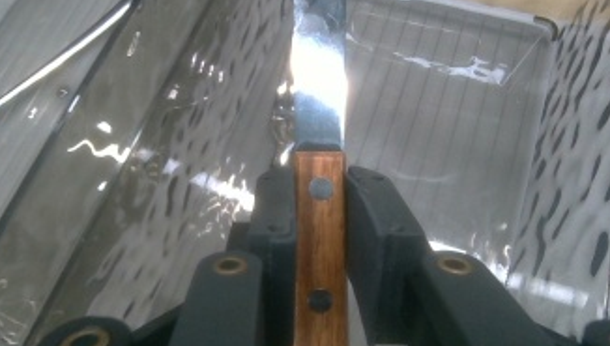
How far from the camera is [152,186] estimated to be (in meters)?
0.158

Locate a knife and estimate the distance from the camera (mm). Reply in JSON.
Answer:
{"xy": [319, 126], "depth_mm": 89}

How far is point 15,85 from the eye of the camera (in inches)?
9.32

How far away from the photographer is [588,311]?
121 millimetres

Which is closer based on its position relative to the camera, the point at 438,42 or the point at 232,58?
the point at 232,58

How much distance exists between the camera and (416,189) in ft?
0.670

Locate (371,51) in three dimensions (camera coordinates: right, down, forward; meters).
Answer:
(0.037, -0.069, 0.232)

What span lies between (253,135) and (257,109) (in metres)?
0.016

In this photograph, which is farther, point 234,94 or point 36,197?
point 234,94

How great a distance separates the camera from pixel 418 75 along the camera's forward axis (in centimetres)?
22.6

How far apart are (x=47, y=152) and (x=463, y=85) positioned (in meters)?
0.199

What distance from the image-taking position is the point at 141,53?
0.560ft

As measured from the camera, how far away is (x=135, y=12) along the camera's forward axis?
15.9 centimetres

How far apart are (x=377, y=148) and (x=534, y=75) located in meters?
0.095

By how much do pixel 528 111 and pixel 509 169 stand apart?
3.5 centimetres

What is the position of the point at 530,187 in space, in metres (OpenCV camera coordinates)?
(0.104, 0.007, 0.193)

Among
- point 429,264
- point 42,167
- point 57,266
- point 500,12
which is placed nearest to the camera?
point 429,264

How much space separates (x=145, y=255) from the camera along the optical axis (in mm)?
168
